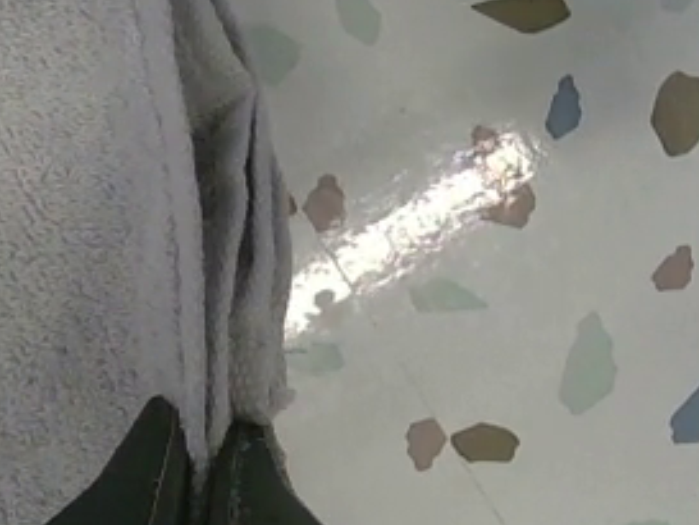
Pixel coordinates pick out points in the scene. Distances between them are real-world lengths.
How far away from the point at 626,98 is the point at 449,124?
0.036 metres

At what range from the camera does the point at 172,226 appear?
15.6cm

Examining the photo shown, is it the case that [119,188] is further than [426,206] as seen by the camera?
No

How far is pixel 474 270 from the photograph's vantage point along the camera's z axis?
0.196 meters

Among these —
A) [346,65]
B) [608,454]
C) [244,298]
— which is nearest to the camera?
[244,298]

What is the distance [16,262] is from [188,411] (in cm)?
5.1

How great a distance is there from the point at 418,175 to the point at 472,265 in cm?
2.1

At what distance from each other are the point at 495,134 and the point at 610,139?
0.077 feet

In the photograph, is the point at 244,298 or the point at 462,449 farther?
the point at 462,449

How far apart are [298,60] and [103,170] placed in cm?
4.1

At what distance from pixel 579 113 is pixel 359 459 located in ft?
0.260

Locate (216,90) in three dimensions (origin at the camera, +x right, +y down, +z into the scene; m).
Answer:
(-0.021, -0.027, 0.159)

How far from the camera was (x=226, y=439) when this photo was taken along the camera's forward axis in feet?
0.408

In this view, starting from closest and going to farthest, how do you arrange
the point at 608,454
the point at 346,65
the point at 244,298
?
1. the point at 244,298
2. the point at 346,65
3. the point at 608,454

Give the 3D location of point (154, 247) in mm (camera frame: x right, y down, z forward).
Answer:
(-32, -3, 162)

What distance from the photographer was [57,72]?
165mm

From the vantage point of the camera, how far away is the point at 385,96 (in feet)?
0.612

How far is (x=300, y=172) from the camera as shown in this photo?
7.28 inches

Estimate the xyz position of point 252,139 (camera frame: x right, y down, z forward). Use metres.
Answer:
(-0.015, -0.019, 0.157)

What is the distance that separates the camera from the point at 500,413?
202mm

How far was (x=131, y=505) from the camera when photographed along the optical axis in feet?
0.329

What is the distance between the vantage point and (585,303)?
20.3 cm

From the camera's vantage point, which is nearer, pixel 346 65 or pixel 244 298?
pixel 244 298
